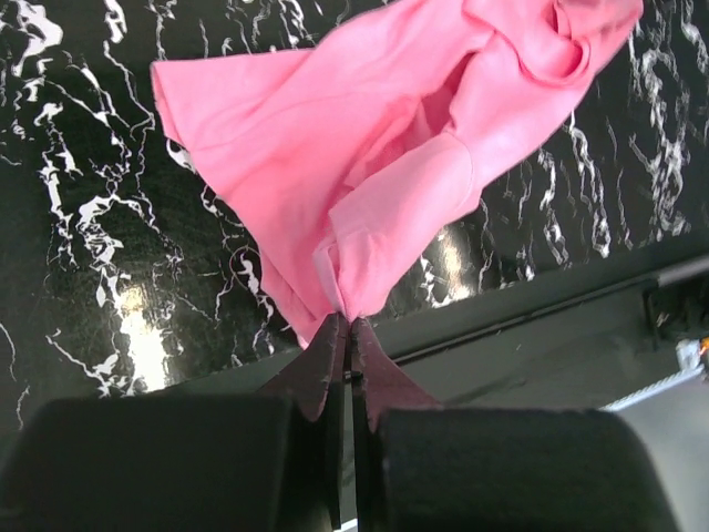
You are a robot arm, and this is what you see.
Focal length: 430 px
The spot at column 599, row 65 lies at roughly 46.1 cm from the camera.
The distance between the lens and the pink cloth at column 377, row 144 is 37.3 cm.
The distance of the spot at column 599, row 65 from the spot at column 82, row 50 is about 49.4 cm.
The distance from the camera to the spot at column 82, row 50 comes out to 32.8 cm.
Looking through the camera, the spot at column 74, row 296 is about 32.6 cm away.
